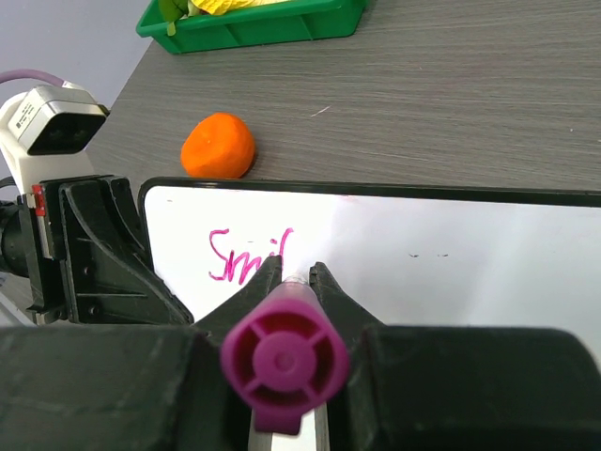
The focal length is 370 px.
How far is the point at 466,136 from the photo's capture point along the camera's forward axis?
320 millimetres

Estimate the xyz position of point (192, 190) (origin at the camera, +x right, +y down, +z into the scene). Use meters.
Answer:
(-0.066, -0.021, 0.222)

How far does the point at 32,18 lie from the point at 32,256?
0.511 meters

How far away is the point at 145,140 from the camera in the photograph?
0.541 metres

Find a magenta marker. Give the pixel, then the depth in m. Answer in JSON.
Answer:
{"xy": [282, 362], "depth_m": 0.048}

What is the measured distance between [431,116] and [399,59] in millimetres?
87

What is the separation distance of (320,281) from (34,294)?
0.747ft

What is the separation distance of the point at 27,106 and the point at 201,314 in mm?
169

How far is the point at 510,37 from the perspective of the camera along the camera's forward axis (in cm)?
33.8

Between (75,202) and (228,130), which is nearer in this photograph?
(75,202)

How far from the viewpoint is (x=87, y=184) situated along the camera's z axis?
249 mm

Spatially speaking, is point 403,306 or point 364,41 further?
point 364,41

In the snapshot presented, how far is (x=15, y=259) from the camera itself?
256 millimetres

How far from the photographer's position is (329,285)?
0.113 m

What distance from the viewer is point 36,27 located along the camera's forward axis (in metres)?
0.557

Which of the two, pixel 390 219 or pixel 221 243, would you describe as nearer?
pixel 390 219

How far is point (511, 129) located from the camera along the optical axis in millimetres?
304

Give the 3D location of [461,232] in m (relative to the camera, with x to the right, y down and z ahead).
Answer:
(0.068, 0.003, 0.155)
